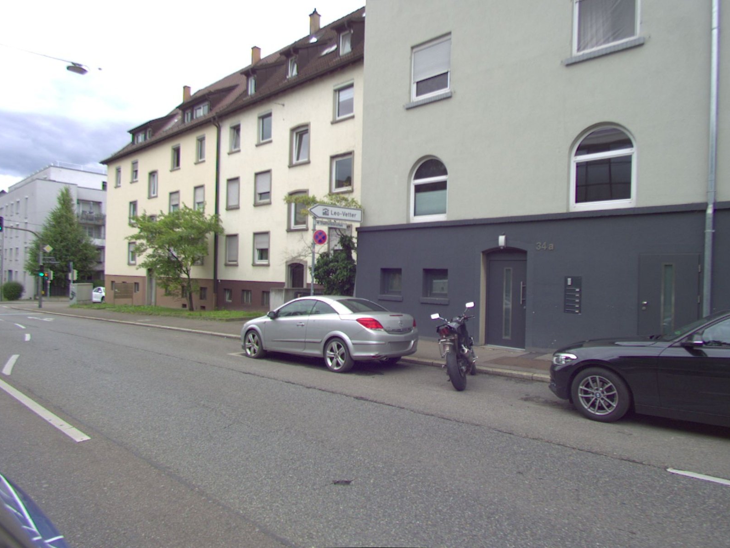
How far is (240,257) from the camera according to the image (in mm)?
23743

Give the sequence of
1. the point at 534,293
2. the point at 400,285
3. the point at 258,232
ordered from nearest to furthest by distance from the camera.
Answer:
the point at 534,293 < the point at 400,285 < the point at 258,232

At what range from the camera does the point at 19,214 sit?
56.6 metres

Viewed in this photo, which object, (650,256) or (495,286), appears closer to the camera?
(650,256)

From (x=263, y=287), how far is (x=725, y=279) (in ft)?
60.4

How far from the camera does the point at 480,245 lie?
35.8ft

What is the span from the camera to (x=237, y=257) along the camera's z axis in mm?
23984

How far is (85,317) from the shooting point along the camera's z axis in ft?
84.7

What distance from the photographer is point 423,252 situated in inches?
477

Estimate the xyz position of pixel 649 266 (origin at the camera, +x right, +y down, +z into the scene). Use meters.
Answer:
(5.36, -0.13, 8.43)

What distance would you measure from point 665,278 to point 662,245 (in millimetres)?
619

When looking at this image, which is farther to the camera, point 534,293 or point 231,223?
point 231,223

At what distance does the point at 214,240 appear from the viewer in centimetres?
2553

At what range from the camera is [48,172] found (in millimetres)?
55037

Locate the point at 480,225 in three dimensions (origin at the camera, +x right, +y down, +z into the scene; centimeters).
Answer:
(279, -113, 1093)

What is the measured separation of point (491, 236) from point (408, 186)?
2.99m

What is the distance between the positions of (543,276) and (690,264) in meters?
2.71

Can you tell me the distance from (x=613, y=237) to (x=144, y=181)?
31.5m

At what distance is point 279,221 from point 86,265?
3842 cm

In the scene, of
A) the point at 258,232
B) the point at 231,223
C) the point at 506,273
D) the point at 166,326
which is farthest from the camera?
the point at 231,223

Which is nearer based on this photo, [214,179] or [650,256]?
[650,256]

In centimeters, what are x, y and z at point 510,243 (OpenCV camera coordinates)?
(337, -69, 1040)

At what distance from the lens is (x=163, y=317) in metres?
22.7
